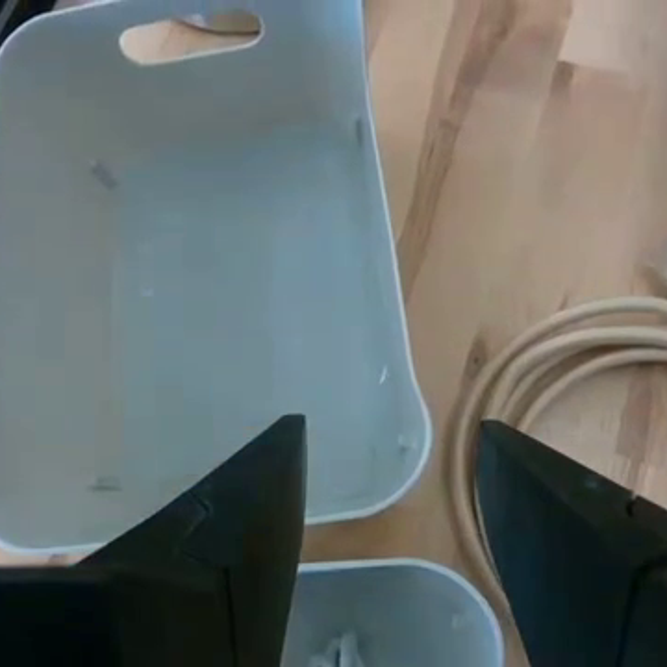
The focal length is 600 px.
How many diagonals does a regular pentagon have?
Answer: Five diagonals
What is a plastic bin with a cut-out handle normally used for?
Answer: Storing and carrying small items
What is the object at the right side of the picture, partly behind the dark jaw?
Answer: It is a coil of beige cable or cord.
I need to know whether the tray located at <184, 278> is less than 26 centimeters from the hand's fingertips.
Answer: yes
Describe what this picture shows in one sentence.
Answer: A gripper's two dark jaws are held above a wooden surface with two pale plastic bins and a coiled beige cable or cord on it.
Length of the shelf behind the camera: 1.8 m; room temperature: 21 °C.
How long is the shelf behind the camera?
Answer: The shelf behind the camera is 1.8 m long.
